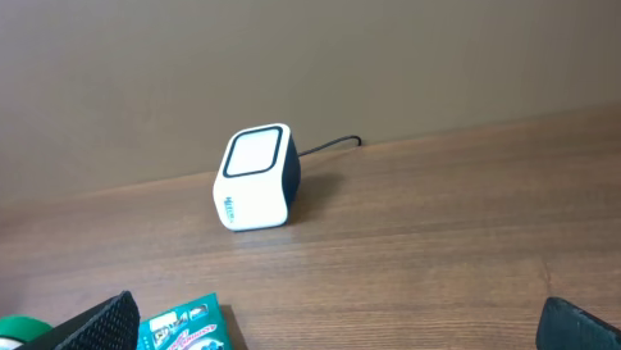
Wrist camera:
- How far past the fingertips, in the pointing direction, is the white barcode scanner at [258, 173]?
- Close to 368mm.
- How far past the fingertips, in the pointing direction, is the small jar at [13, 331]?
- Close to 177mm.
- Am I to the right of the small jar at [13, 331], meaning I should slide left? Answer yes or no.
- Yes.
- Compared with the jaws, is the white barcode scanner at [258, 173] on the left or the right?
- Looks like left.
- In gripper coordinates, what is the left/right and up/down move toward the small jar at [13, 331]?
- It's 268mm left and 195mm down.
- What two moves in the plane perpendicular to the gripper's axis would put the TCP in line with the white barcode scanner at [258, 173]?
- Move 97mm left and 143mm down.
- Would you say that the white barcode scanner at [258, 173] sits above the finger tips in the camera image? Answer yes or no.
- Yes.
